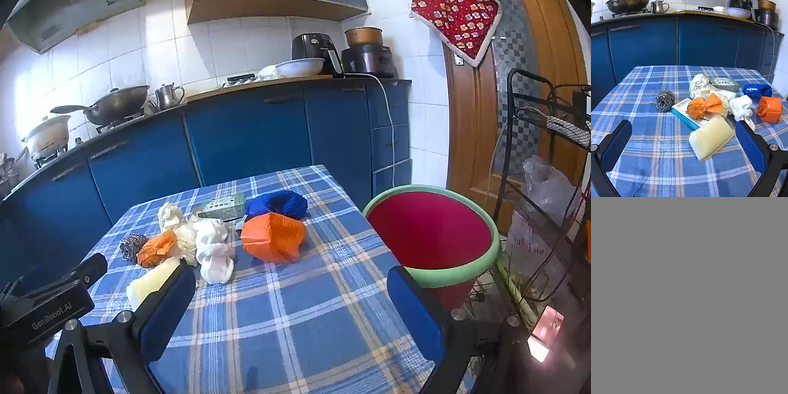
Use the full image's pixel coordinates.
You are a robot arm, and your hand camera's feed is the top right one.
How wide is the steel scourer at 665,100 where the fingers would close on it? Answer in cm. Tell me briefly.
Something like 4.2 cm.
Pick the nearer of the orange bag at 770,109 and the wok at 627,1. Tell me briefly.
Should be the orange bag.
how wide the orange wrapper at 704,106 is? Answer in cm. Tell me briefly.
About 3.6 cm across.
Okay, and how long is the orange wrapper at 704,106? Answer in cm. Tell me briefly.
Roughly 6.7 cm at its longest.
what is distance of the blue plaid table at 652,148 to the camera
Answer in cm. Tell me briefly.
18.8 cm from the camera.
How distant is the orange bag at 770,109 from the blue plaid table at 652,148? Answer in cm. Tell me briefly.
Somewhere around 23.7 cm.
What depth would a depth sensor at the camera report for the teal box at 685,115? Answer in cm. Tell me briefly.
Depth: 24.2 cm.
